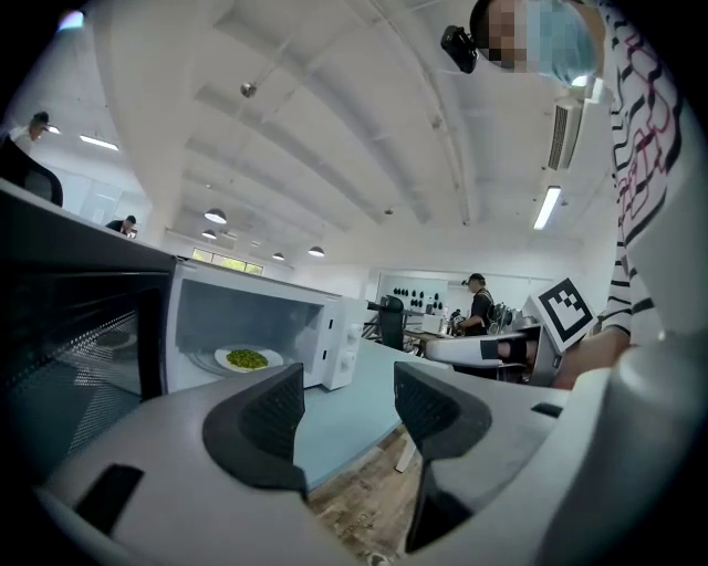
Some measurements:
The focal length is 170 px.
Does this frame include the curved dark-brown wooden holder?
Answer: No.
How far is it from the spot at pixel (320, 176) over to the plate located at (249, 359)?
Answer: 12.7ft.
